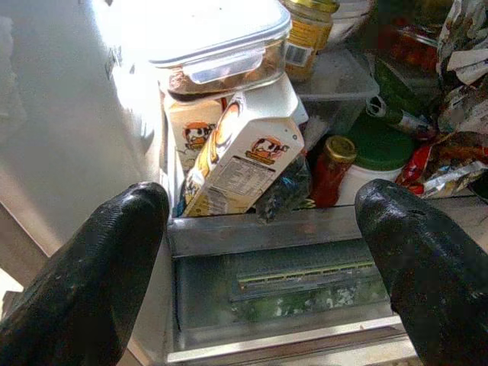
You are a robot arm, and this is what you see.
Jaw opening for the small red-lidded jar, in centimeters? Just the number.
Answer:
3.8
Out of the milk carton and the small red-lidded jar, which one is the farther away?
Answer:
small red-lidded jar
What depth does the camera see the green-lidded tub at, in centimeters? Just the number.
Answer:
38.0
